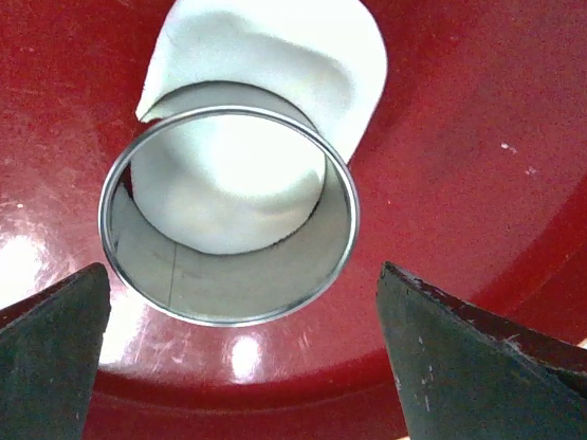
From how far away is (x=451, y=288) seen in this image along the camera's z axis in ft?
0.646

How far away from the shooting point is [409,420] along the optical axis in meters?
0.123

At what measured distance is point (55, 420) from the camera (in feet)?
0.323

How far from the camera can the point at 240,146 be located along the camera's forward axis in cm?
13.5

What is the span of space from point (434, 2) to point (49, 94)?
0.117 metres

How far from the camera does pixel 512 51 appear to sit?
0.147 m

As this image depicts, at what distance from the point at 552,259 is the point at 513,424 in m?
0.128

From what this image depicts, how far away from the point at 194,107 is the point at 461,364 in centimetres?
8.7

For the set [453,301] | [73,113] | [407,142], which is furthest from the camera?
[407,142]

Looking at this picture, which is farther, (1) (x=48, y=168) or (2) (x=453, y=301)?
(1) (x=48, y=168)

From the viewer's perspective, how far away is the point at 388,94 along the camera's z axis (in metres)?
0.148

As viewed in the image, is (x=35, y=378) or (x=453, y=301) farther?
(x=453, y=301)

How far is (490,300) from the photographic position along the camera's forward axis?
19.6 centimetres

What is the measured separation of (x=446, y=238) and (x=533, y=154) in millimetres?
42

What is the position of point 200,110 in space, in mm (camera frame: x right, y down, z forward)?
(-24, -28, 115)

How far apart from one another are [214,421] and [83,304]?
0.120 m

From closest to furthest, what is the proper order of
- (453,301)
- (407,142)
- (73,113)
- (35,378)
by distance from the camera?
(35,378), (453,301), (73,113), (407,142)

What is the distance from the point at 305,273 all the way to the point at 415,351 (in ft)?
0.133

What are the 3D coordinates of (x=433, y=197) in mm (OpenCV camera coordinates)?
(50, -8, 172)

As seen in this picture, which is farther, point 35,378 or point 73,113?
point 73,113

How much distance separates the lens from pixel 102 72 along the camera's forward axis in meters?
0.130

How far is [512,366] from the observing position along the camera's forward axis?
0.079 m

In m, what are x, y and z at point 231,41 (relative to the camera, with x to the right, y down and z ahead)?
(-0.017, -0.049, 0.123)
